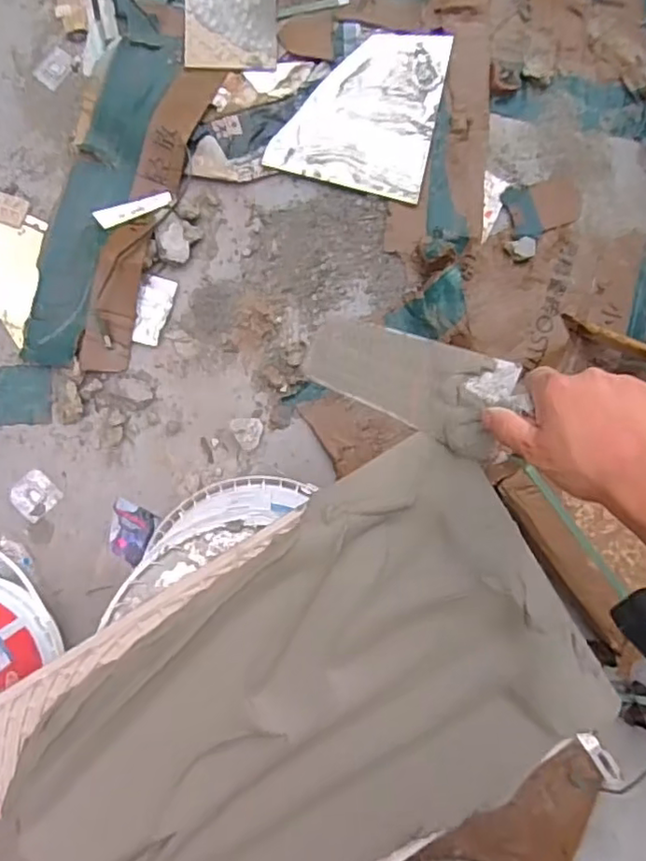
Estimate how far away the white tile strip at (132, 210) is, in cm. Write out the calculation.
Opposite edges: (96, 221), (172, 200)
Real span ≈ 12.1 cm
Apparent span = √((172 - 96)² + (221 - 200)²) = 79 px
Focal length ≈ 620 px
Depth = focal length · real span / apparent span = 620 · 12.1 / 79 = 95.0 cm
